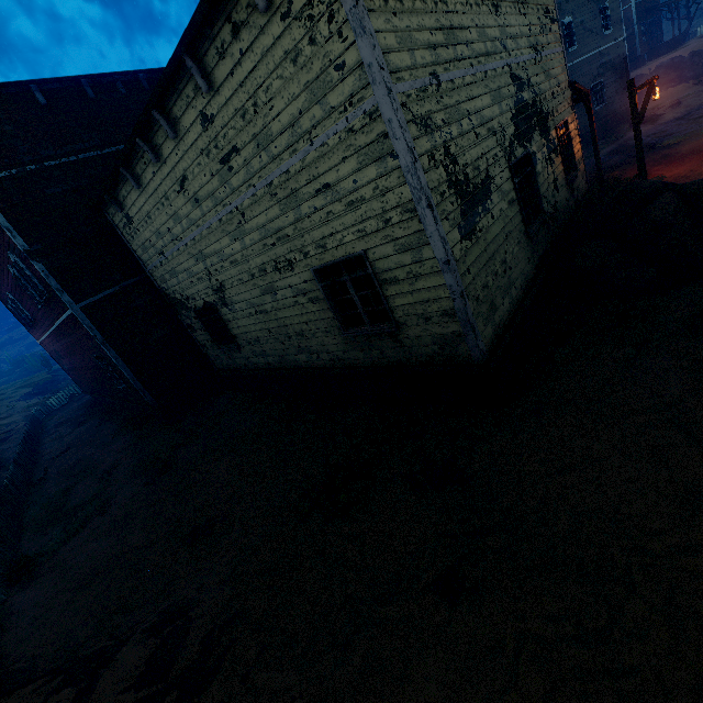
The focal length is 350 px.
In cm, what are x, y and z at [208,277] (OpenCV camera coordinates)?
(-379, -196, 930)

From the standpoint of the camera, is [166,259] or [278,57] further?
[166,259]

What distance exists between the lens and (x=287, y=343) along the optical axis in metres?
8.88

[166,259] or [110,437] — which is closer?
[166,259]

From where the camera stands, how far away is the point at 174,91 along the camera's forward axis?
20.2 feet

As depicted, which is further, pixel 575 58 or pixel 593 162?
pixel 575 58

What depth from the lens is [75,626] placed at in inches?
247

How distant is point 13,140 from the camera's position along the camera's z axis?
1036 cm

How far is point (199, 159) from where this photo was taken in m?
6.84

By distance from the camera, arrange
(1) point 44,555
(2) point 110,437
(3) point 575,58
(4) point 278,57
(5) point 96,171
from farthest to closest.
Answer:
(3) point 575,58
(2) point 110,437
(5) point 96,171
(1) point 44,555
(4) point 278,57

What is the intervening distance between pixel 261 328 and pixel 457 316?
17.9 ft

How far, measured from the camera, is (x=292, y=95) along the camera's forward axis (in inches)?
193

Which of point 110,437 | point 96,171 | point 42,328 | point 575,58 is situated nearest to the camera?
point 96,171

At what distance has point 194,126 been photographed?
639 centimetres

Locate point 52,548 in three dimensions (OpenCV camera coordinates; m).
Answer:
(-7.55, 4.97, 8.87)

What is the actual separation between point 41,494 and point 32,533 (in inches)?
128

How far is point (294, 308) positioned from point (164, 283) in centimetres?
591

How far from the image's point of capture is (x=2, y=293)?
18.9 m

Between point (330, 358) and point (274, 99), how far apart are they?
4.93 metres

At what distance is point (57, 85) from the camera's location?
36.4 feet

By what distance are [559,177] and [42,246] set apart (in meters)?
15.0

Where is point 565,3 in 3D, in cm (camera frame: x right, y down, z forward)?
(1268, -2063, 2086)

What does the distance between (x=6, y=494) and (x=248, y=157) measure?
14240mm
